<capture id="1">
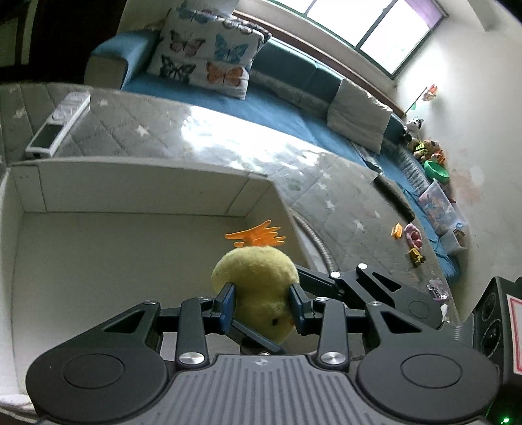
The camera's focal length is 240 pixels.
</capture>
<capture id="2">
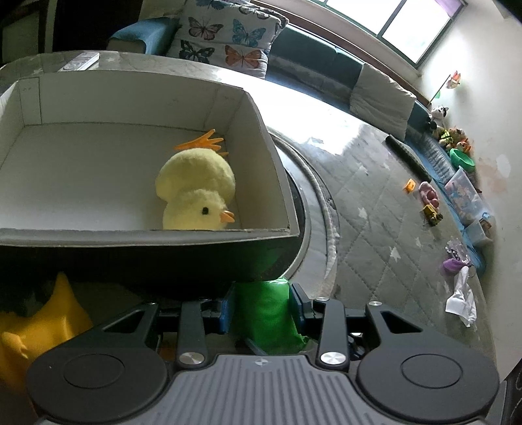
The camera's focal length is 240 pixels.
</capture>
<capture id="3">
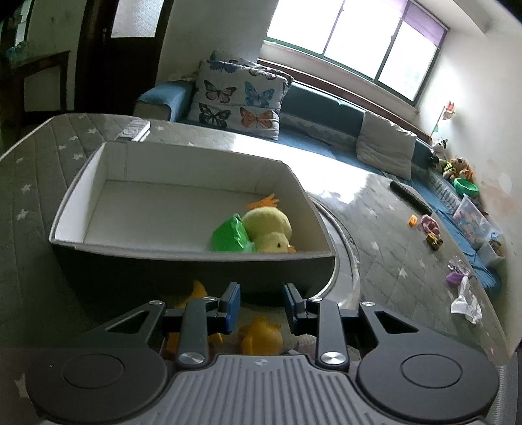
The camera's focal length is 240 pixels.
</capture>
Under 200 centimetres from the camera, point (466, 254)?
yep
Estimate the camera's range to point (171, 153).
30.6 centimetres
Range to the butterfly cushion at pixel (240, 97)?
138.4 centimetres
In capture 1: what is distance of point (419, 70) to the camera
187.3 centimetres
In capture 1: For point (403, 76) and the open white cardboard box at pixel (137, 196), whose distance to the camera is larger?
point (403, 76)
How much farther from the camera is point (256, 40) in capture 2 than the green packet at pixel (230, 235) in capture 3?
84.5 centimetres
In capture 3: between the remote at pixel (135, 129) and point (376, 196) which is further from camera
point (376, 196)
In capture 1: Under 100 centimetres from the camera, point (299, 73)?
nope
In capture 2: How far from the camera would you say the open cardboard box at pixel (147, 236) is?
10.7 centimetres
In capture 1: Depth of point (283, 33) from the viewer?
145.7 centimetres
